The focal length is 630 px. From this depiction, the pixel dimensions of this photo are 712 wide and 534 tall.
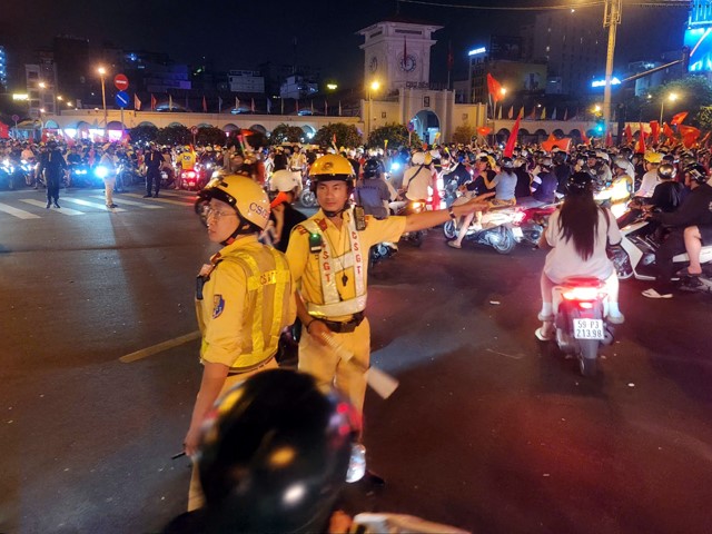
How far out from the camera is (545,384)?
5473 mm

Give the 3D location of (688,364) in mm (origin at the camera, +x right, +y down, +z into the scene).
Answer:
(3094, 908, 6002)

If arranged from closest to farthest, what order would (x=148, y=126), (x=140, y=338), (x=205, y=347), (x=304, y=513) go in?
(x=304, y=513) → (x=205, y=347) → (x=140, y=338) → (x=148, y=126)

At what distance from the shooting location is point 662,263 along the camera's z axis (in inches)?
346

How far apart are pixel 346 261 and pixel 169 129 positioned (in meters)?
44.1

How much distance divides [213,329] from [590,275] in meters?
4.16

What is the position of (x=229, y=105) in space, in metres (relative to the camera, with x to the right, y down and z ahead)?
(-14.71, -18.84, 73.28)

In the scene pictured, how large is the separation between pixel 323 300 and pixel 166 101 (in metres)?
68.2

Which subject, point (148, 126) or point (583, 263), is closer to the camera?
point (583, 263)

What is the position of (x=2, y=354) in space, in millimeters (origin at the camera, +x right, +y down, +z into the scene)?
(-3449, 852, 6083)

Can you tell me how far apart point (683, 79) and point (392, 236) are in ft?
221

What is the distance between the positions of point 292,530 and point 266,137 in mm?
50325

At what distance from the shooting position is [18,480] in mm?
3818

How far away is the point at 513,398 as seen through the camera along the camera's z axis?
16.9 feet

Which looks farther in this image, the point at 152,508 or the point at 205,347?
the point at 152,508

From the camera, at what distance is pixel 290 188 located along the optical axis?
6974 mm

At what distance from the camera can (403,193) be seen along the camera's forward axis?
14.3 metres

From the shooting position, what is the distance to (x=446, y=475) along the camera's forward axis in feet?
12.9

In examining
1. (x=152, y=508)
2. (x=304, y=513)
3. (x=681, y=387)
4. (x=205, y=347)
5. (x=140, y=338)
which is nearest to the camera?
(x=304, y=513)

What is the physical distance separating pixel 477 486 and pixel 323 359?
1.23m

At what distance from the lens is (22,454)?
4.13 metres

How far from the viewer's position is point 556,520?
3519 mm

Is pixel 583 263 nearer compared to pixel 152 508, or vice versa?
pixel 152 508
